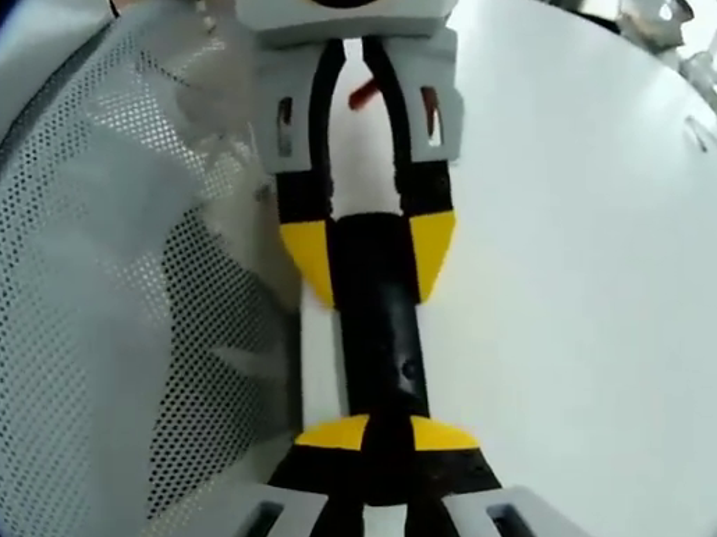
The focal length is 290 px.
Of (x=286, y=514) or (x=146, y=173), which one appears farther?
(x=146, y=173)

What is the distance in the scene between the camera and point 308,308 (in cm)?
15.5

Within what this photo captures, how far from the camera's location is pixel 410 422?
0.102 metres

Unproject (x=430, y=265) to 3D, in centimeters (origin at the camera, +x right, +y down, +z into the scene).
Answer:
(3.3, -0.2, 13.1)

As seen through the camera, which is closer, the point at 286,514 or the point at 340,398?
the point at 286,514

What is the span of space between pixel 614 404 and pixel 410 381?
14.3 centimetres

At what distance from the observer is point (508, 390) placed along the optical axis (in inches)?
5.29

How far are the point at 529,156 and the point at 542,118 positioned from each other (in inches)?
2.48

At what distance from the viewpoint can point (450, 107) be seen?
10.5cm

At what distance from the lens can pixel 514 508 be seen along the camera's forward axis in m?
0.042

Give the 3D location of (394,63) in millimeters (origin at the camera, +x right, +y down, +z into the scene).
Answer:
(13, -83, 98)

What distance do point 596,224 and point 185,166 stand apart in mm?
299

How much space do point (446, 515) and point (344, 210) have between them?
6.35 inches

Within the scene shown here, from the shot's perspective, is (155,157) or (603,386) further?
(155,157)

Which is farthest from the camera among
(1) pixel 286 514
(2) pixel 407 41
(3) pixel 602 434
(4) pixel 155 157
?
(4) pixel 155 157

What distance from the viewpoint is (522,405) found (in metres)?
0.130

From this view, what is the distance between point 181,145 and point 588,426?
32.4cm

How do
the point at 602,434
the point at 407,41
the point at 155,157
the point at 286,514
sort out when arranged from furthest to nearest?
1. the point at 155,157
2. the point at 602,434
3. the point at 407,41
4. the point at 286,514

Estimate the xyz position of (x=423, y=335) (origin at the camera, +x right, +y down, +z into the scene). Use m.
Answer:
(0.034, 0.036, 0.150)

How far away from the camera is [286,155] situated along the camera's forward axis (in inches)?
4.56

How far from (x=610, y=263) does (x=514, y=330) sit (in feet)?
0.326

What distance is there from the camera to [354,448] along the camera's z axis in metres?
0.080

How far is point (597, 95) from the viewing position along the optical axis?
227mm
